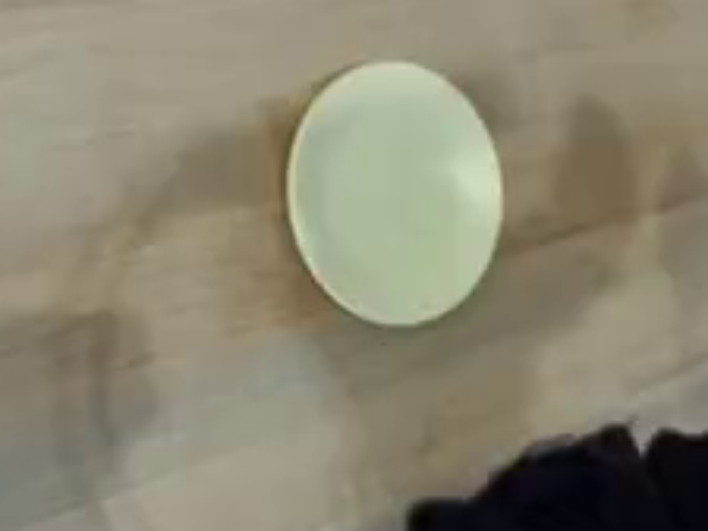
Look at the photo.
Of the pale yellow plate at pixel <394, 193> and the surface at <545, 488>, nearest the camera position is the surface at <545, 488>.
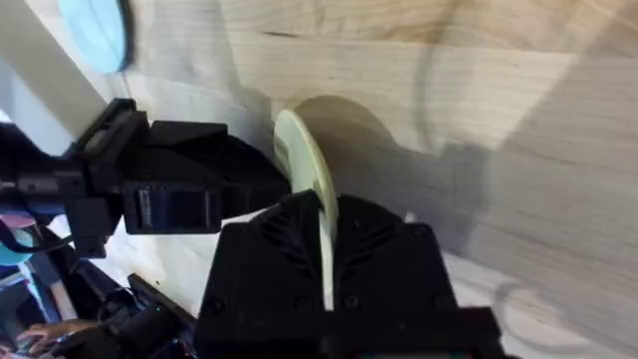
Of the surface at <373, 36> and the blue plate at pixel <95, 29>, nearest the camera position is the surface at <373, 36>.
